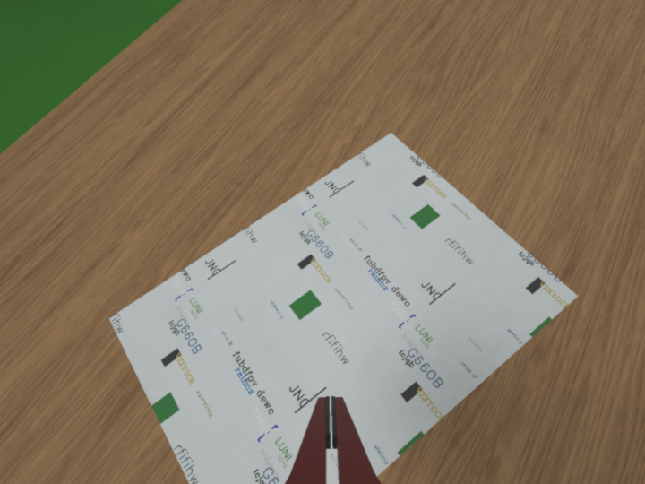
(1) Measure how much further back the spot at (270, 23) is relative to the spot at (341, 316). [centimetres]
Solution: around 16.8 centimetres
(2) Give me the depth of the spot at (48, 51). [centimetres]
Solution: around 197.4 centimetres
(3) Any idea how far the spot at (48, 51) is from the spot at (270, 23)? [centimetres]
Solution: around 212.6 centimetres
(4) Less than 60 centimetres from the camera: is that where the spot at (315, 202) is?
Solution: yep
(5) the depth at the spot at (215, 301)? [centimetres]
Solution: around 31.2 centimetres
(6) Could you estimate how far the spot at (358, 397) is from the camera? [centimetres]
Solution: around 27.2 centimetres
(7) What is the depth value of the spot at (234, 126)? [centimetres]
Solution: around 39.6 centimetres
